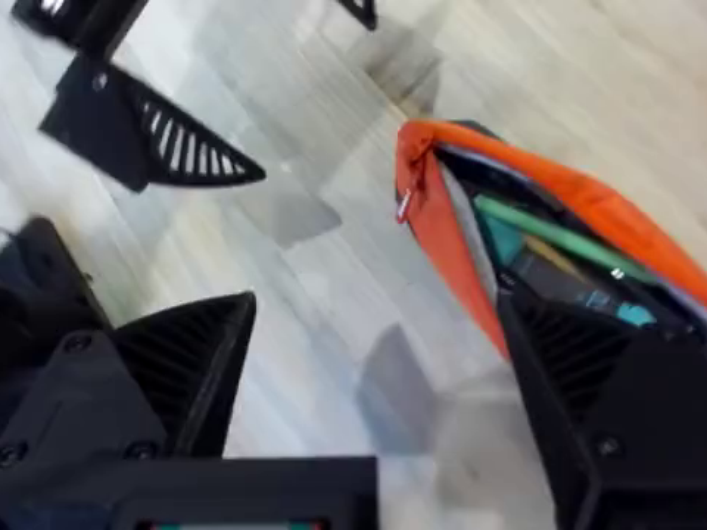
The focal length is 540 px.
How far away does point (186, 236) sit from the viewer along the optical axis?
17.19 inches

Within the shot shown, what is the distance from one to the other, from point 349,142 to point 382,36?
0.281ft

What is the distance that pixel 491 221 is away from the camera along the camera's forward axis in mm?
327

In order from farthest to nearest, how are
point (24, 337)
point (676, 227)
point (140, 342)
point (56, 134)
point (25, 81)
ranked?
point (25, 81) > point (24, 337) > point (676, 227) > point (56, 134) > point (140, 342)

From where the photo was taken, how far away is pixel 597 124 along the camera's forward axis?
349 millimetres

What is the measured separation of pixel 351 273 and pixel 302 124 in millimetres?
124

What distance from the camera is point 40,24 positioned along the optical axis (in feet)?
0.75

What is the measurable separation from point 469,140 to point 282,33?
23.2 cm

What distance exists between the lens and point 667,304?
11.35 inches

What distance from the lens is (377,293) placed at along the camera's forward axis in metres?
0.38

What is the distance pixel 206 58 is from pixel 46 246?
0.689 ft

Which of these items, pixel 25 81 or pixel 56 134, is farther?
pixel 25 81

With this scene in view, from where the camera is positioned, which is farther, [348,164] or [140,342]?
[348,164]

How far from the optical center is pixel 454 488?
347 mm

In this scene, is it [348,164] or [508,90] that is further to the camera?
[348,164]

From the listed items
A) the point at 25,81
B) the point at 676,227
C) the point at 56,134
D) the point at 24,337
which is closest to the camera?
the point at 56,134

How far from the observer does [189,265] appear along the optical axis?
0.43 metres

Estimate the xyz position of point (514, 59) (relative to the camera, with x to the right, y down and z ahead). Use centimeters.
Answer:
(11.3, -14.4, 37.2)

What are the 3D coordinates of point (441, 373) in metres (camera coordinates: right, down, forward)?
(0.059, 0.072, 0.359)

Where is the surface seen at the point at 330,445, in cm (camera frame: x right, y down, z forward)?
(-1.6, 12.6, 37.8)

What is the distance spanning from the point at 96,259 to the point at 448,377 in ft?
1.01

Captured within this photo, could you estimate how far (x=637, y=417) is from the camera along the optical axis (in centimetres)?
11.3

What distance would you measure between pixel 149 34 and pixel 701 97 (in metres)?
0.43
